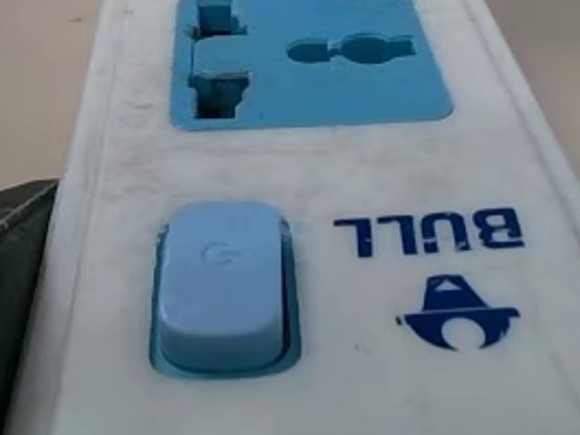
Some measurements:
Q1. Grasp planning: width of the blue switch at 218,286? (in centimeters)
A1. 1.1 centimeters or so.

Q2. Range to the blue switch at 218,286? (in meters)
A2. Roughly 0.069 meters.

